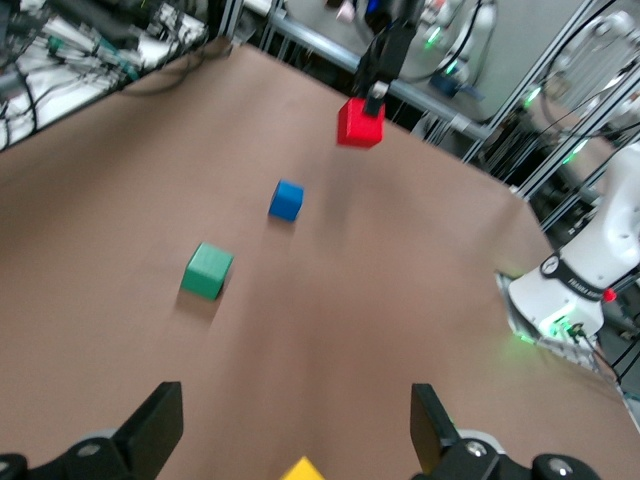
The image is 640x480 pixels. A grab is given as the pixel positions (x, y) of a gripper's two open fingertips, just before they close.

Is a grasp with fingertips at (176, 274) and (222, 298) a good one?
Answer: Yes

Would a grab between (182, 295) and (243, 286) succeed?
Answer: No

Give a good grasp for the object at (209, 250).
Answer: [[181, 265], [230, 284]]

